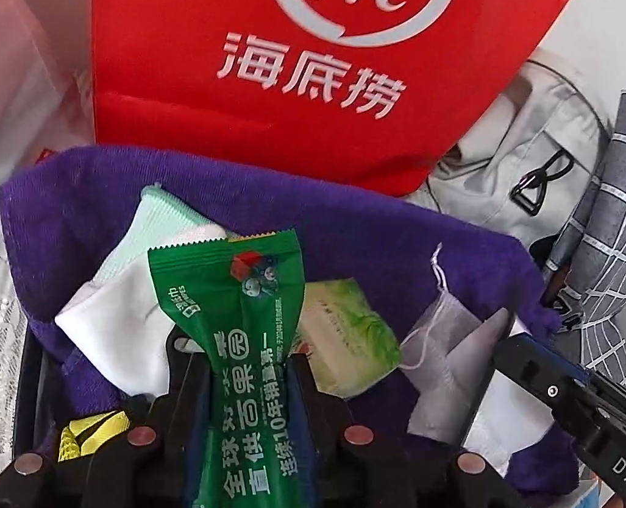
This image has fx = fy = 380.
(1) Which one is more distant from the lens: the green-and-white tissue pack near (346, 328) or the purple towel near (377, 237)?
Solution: the purple towel
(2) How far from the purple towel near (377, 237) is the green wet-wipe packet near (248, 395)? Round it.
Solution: roughly 15 centimeters
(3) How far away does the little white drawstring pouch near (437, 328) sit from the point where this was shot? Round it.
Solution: roughly 23 centimeters
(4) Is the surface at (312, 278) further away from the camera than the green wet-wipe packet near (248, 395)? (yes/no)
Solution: yes
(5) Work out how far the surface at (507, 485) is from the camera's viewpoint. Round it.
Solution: roughly 6 centimeters
